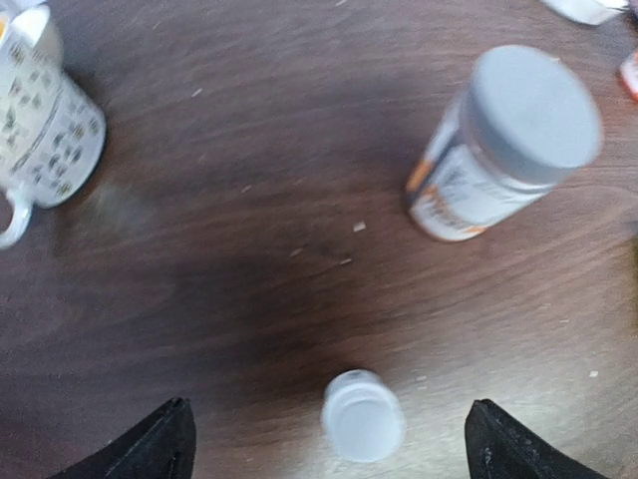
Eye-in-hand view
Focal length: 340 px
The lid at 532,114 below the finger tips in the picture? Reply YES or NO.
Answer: NO.
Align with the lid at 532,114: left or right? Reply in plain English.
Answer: Measured against the claw, the lid at 532,114 lies right.
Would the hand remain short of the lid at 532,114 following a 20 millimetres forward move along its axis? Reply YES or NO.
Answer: YES
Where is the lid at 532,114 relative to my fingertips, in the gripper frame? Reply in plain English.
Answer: It's 65 millimetres right, 90 millimetres up and 37 millimetres forward in the gripper's frame.
